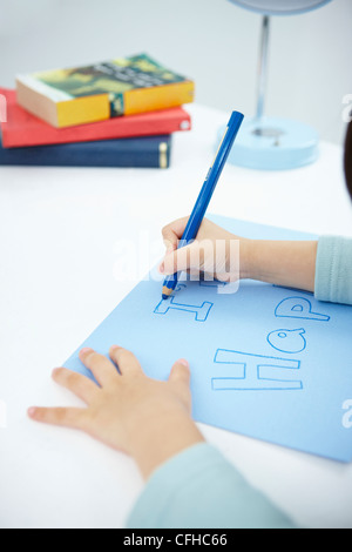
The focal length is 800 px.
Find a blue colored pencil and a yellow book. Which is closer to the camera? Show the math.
Blue colored pencil: at (207, 194), depth ≈ 63.9 cm
Yellow book: at (101, 92), depth ≈ 81.2 cm
Depths: 63.9 < 81.2
Closer: blue colored pencil
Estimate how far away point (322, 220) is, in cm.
73.8
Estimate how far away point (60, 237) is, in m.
0.70
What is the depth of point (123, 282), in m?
0.64
